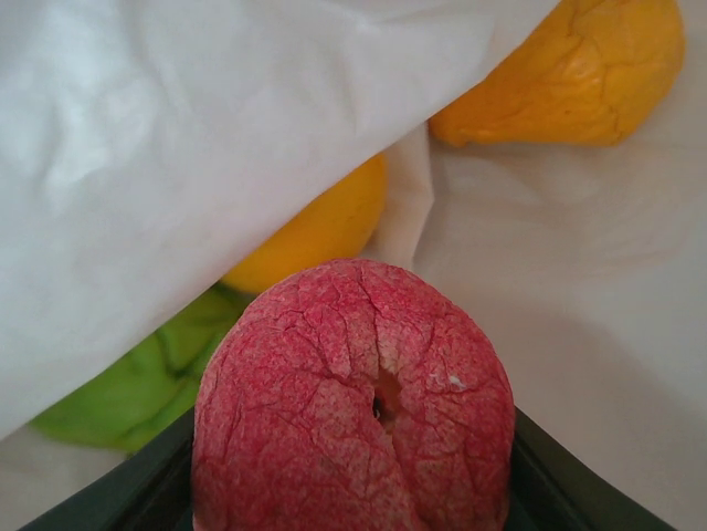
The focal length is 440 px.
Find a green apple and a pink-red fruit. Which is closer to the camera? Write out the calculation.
Green apple: at (127, 387), depth ≈ 12.2 cm
Pink-red fruit: at (354, 404), depth ≈ 6.9 cm
Comparison: 6.9 < 12.2
Answer: pink-red fruit
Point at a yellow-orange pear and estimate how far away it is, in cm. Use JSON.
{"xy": [563, 66], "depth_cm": 13.7}
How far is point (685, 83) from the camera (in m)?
0.182
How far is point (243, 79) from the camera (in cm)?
7.8
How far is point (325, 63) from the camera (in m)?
0.083
